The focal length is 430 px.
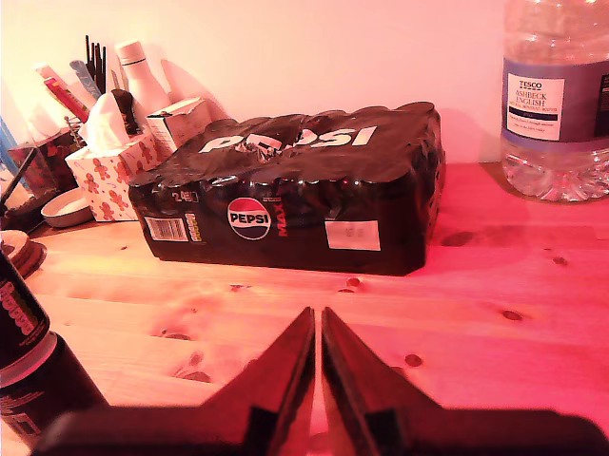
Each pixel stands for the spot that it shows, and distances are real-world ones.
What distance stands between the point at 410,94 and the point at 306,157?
9.19 inches

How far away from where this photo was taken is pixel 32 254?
701 mm

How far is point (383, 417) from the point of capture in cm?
6.3

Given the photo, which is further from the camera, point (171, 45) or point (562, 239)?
point (171, 45)

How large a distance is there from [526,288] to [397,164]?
0.598 ft

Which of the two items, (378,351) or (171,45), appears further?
(171,45)

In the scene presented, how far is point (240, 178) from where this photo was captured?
52.0 centimetres

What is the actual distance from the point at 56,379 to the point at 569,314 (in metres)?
0.442

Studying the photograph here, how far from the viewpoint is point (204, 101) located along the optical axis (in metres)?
0.779

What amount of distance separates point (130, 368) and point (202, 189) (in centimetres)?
21.8

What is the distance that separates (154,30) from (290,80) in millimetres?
260

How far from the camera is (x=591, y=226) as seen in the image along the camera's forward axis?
1.644 ft

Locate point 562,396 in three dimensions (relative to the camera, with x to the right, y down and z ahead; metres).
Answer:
(0.194, 0.128, 0.333)

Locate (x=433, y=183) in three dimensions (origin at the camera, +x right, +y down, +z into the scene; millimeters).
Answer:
(149, -57, 525)

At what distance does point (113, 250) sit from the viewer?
68.3 centimetres

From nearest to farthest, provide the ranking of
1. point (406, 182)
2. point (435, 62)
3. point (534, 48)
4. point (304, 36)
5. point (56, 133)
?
1. point (406, 182)
2. point (534, 48)
3. point (435, 62)
4. point (304, 36)
5. point (56, 133)

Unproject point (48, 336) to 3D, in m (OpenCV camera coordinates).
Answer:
(-0.203, 0.082, 0.334)

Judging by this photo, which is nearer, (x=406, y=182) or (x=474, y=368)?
(x=474, y=368)

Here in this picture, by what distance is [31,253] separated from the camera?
0.700m

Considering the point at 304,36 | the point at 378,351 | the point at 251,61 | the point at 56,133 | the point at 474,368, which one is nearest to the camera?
the point at 474,368

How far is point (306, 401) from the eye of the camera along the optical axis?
4.36 inches

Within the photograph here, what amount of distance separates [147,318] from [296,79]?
43.8 centimetres

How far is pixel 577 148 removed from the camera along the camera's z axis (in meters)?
0.501
